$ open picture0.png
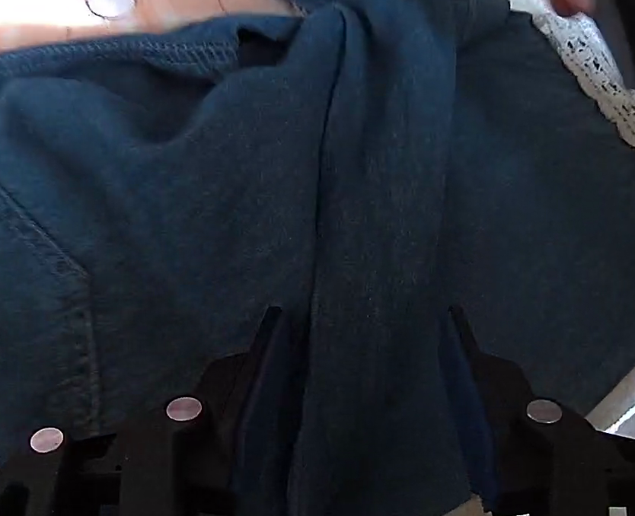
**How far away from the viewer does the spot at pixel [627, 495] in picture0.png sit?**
0.058 metres

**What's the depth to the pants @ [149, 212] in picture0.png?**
0.126 metres

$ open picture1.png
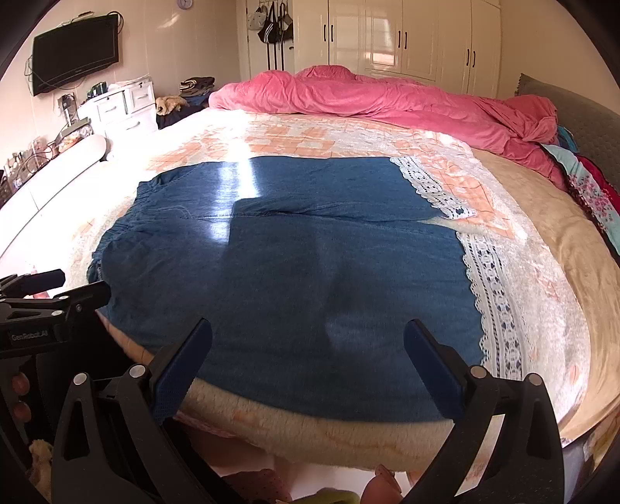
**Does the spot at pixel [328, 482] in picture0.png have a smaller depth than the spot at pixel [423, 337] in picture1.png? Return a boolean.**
False

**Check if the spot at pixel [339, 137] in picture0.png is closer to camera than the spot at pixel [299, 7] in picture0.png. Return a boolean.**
True

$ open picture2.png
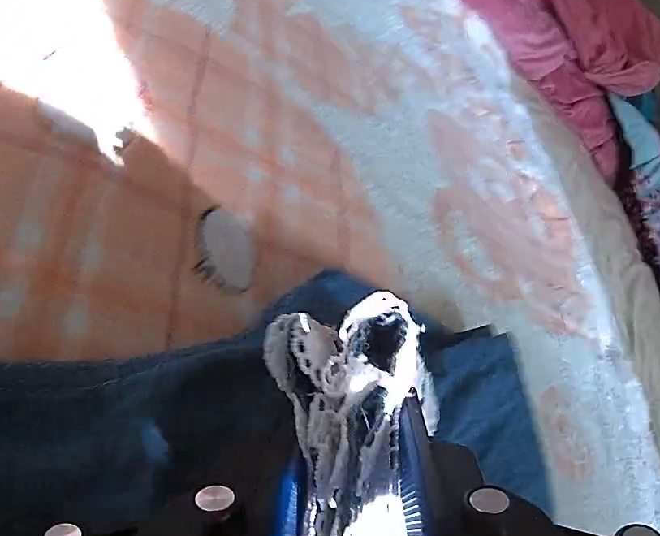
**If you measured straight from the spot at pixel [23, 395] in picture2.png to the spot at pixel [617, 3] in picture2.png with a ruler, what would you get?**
1.413 metres

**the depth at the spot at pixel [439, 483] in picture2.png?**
0.085 metres

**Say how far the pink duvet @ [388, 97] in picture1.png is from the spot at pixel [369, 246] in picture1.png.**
0.744 metres

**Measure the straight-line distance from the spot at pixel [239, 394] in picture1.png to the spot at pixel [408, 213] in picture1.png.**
0.267 metres

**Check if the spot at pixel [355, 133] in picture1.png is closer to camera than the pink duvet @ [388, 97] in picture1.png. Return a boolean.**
True

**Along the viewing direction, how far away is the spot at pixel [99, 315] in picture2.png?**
0.124 metres

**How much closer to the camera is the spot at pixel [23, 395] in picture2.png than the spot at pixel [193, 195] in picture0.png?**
0.041 metres

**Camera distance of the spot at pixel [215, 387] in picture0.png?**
0.088 metres

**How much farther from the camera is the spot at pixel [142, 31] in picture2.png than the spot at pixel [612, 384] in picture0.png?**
0.024 metres

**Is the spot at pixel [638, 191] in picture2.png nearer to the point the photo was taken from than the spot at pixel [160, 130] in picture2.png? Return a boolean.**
False

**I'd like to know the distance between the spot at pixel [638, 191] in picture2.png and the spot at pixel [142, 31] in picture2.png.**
1.084 metres

